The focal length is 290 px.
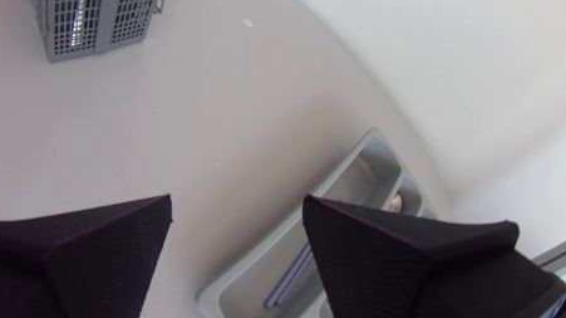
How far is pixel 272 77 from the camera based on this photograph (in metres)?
0.45

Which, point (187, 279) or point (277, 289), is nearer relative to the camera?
point (187, 279)

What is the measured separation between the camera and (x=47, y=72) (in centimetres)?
23.5

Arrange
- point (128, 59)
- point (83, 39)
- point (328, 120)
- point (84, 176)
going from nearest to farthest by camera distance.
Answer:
1. point (84, 176)
2. point (83, 39)
3. point (128, 59)
4. point (328, 120)

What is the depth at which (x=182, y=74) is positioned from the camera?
349 mm

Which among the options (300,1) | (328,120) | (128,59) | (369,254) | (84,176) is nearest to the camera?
(369,254)

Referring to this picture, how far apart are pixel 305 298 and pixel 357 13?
63.8 centimetres

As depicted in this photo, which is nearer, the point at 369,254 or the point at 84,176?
the point at 369,254

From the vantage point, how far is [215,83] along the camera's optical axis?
1.229 ft

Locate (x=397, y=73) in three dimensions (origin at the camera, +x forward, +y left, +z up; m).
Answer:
(0.651, -0.291, 0.203)

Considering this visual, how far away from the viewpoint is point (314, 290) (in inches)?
10.92

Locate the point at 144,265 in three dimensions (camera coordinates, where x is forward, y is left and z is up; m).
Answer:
(0.085, 0.046, -0.038)

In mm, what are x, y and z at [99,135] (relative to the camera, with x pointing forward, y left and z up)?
(252, 189, 21)

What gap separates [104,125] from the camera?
259 mm

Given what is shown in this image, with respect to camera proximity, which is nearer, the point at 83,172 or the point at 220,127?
the point at 83,172

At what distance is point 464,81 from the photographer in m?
0.56

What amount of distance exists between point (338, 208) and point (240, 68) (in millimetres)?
371

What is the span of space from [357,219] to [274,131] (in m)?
0.32

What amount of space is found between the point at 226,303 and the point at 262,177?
156mm

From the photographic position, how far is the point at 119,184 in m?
0.24

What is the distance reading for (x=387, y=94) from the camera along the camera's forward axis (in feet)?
2.22

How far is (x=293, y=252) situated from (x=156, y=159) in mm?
186

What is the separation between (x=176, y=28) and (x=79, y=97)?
199mm
